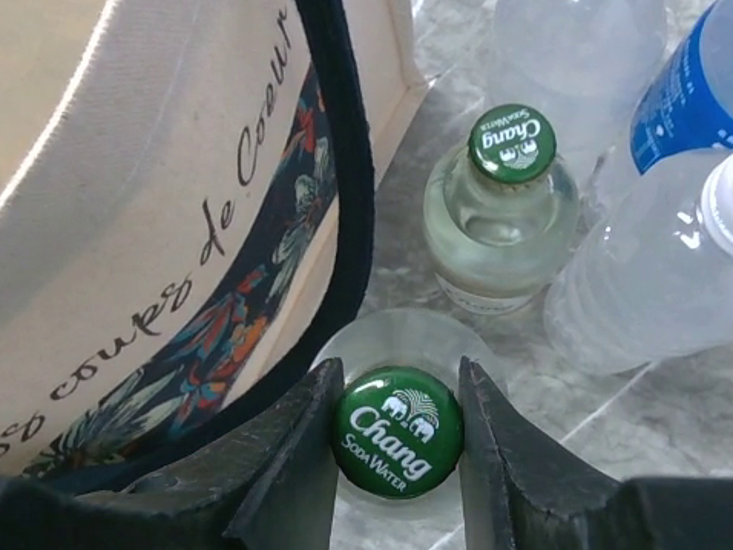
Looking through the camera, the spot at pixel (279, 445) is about 0.092 meters away.
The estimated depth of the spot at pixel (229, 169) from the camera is 0.167 meters.
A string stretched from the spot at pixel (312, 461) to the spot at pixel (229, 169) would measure 0.102 meters.
